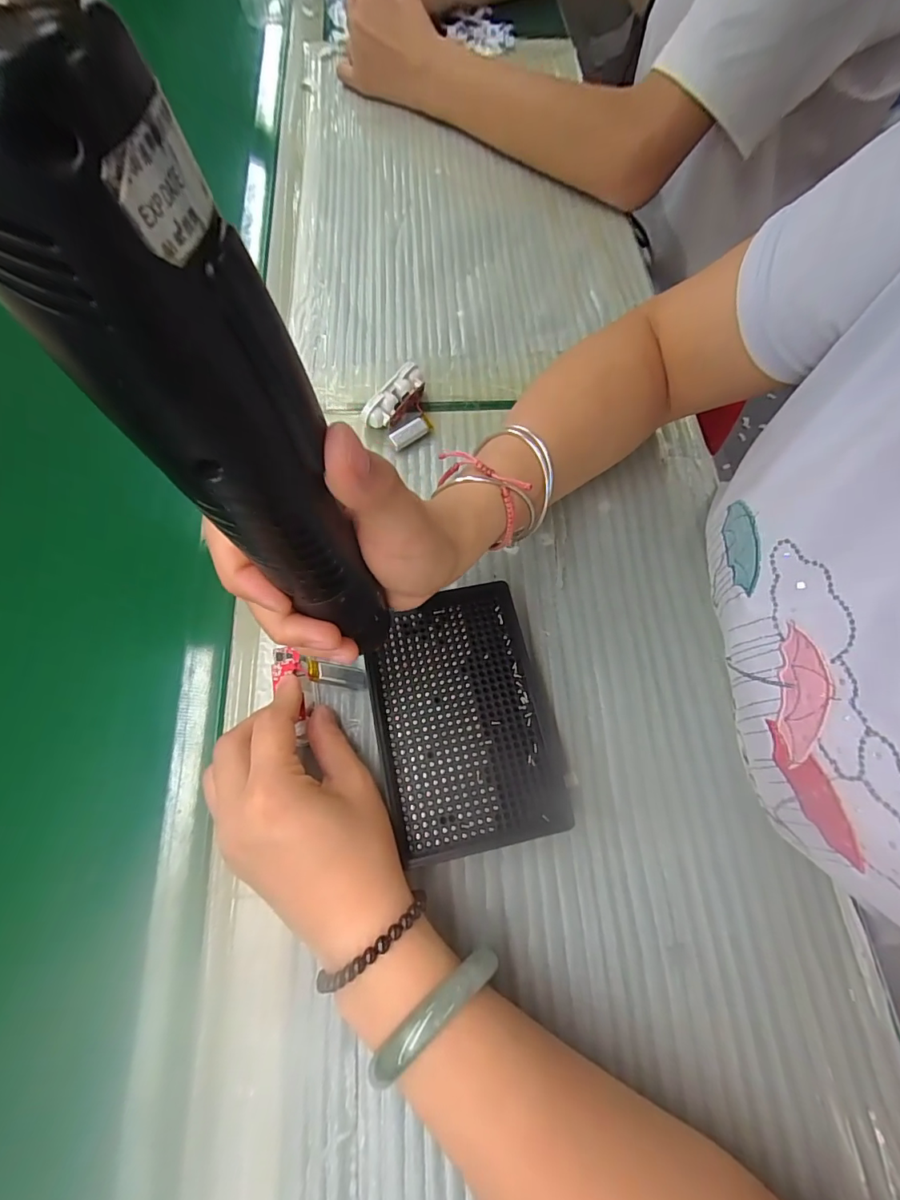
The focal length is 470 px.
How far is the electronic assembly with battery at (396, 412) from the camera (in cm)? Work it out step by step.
Edge pixels: (421, 371), (366, 427)
Real size ≈ 5.9 cm
Apparent size = √((421 − 366)² + (427 − 371)²) = 78 px
Distance = focal length × real size ÷ apparent size = 470 × 5.9 ÷ 78 = 35.6 cm
